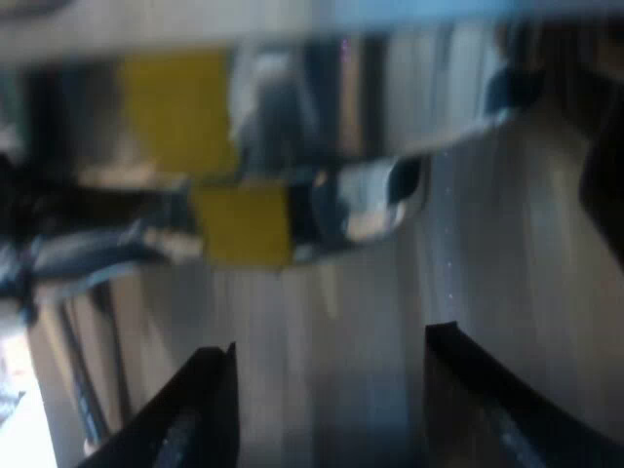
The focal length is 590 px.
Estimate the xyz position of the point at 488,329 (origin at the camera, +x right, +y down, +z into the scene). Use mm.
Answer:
(59, 29, 210)

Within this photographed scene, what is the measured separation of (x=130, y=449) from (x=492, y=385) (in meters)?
0.054

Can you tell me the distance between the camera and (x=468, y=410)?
0.093 m

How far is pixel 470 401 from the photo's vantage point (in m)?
0.092

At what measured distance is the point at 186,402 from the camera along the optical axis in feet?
0.307

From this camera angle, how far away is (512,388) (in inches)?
3.59

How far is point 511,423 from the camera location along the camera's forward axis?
83 millimetres

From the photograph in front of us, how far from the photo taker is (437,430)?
0.113 metres

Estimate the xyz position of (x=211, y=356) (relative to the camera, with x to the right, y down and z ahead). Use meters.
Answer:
(-0.020, 0.020, 0.110)

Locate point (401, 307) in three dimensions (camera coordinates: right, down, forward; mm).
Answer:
(28, 22, 207)

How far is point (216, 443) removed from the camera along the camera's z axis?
104 mm

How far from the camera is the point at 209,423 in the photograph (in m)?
0.097

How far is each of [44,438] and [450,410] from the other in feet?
0.749

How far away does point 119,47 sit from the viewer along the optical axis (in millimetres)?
59
